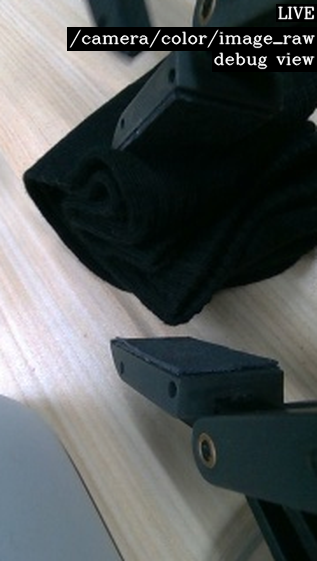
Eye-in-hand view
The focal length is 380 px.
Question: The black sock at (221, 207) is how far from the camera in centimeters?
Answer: 10.0 cm

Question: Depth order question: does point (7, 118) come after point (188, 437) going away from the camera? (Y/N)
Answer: Y

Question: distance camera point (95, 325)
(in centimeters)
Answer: 13.2 cm

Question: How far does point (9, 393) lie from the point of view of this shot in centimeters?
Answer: 13.1 cm

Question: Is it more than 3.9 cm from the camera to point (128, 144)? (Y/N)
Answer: Y

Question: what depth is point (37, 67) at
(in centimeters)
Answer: 18.4 cm

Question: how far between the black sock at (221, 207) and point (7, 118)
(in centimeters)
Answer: 13.2 cm

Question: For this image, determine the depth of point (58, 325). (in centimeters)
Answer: 13.5 cm

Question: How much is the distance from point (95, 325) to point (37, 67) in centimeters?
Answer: 13.7 cm

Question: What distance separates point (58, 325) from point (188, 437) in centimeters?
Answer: 5.8 cm

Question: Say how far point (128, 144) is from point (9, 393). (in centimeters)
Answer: 9.4 cm

